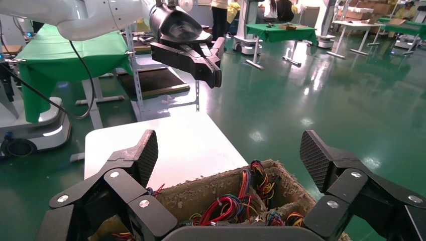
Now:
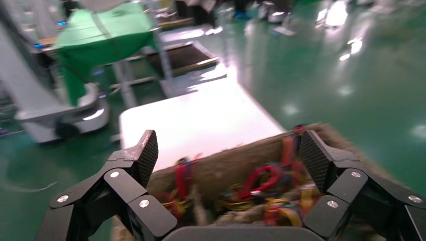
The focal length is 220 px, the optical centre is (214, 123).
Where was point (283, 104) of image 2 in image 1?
[249, 132]
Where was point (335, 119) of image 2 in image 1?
[296, 149]
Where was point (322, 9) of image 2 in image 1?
[289, 47]
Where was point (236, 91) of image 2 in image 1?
[205, 119]
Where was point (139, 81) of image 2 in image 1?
[108, 99]
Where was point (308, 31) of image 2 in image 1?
[276, 66]
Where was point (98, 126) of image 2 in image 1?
[58, 143]
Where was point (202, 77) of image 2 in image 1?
[174, 101]
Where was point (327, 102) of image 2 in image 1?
[290, 133]
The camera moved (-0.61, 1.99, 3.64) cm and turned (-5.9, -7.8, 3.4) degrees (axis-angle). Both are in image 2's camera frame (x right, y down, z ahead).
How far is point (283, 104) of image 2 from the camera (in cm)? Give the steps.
Match in image 1: (249, 132)
Lens distortion: small
Corrected for the turn = (249, 132) rotated by (5.9, 7.8, -3.4) degrees = (280, 106)
Shift in x = 280 - 283 = -3 px, too small to triangulate
Depth: about 201.0 cm
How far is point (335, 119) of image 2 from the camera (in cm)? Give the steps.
Match in image 1: (296, 149)
Lens distortion: small
Corrected for the turn = (296, 149) rotated by (5.9, 7.8, -3.4) degrees = (332, 121)
Shift in x = 332 - 335 = -3 px, too small to triangulate
Depth: about 175.6 cm
